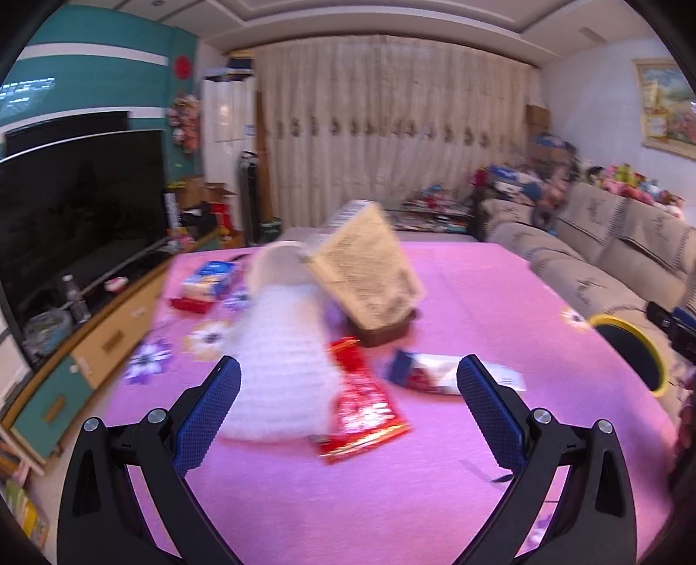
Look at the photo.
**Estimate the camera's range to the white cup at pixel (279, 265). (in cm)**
28.5 cm

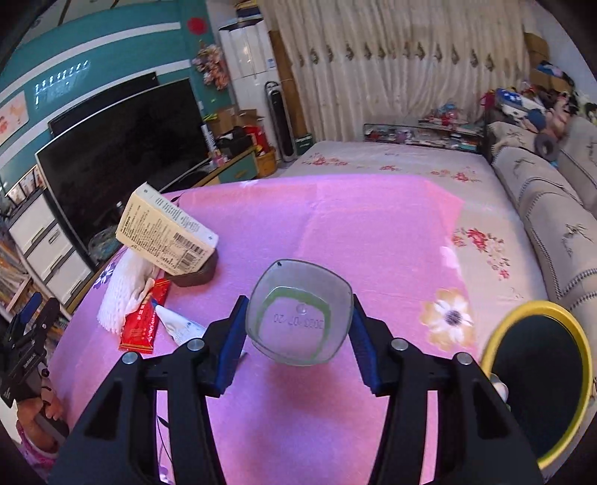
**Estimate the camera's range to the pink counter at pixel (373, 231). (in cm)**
27.8 cm

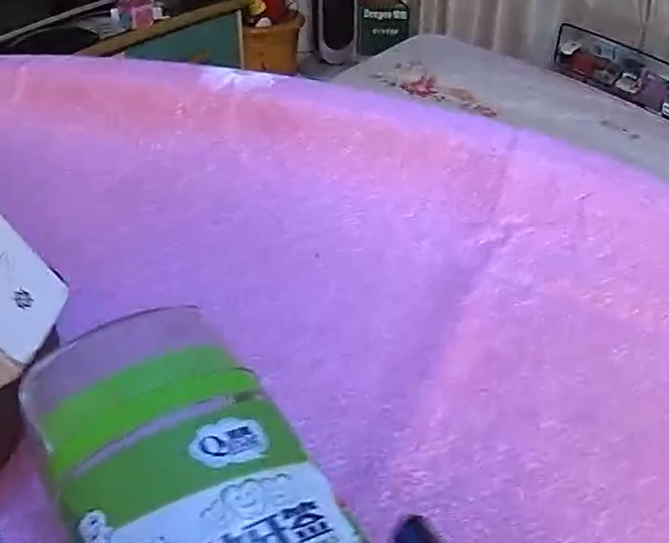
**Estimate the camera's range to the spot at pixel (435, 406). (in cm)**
17.0 cm

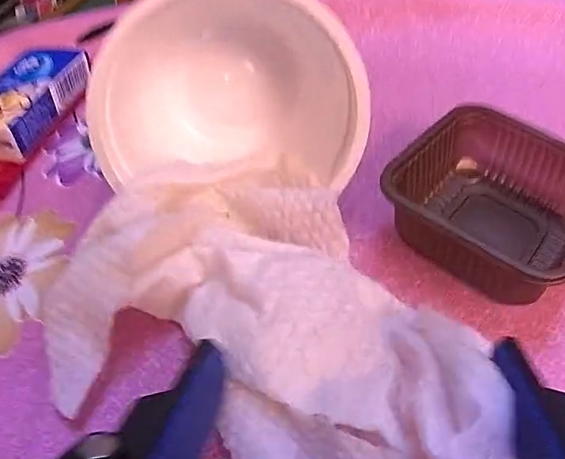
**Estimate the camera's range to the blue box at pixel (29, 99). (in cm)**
21.3 cm

